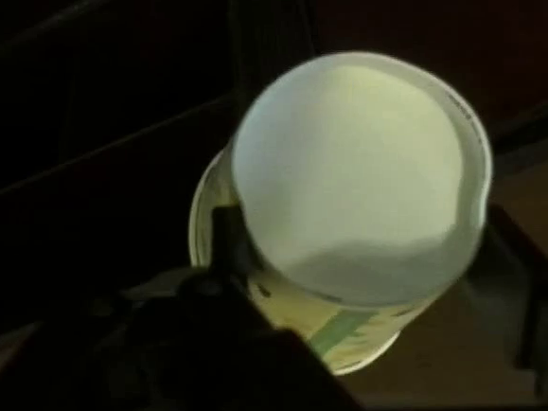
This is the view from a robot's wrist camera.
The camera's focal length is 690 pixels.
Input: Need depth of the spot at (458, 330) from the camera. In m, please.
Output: 0.334 m
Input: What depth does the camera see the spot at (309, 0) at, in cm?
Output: 37.8 cm
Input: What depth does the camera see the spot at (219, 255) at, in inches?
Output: 5.5 in
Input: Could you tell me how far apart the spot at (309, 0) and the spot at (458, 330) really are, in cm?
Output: 18.8 cm
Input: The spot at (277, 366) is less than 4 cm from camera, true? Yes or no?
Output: no
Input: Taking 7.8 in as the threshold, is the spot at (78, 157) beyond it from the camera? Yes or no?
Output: yes
